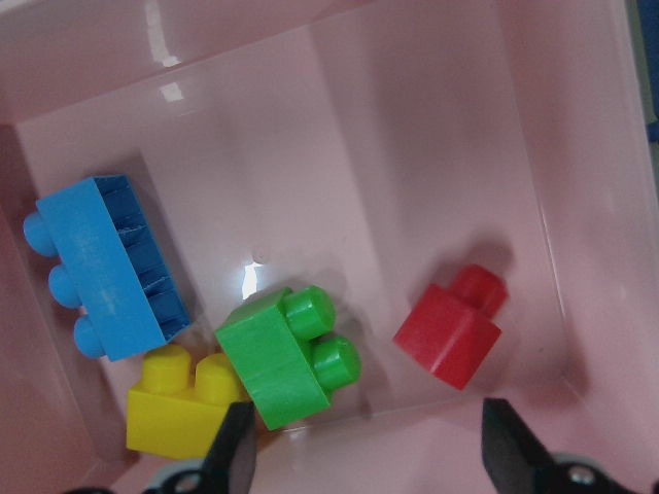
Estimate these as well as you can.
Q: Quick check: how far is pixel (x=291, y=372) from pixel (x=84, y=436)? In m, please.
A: Around 0.162 m.
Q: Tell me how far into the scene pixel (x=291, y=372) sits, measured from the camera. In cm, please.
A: Somewhere near 24.9 cm.
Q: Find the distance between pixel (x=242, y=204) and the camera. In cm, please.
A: It's about 27.0 cm away.
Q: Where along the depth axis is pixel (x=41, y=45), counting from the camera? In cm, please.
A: Close to 19.9 cm.
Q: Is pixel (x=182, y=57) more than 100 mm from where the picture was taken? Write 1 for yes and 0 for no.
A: 1
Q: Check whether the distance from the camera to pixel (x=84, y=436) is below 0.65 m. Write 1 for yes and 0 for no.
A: 1
